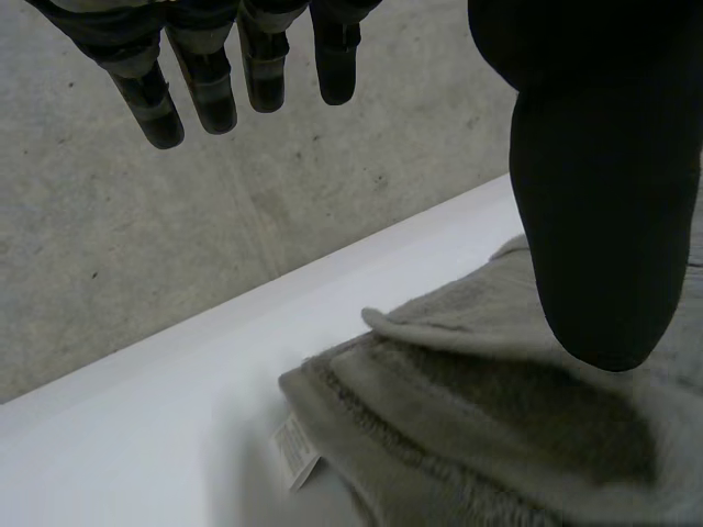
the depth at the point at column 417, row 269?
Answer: 51.5 centimetres
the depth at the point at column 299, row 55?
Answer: 61.6 centimetres
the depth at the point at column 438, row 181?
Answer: 72.9 centimetres
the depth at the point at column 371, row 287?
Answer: 50.6 centimetres
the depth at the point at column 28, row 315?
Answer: 50.9 centimetres
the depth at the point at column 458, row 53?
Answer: 72.5 centimetres
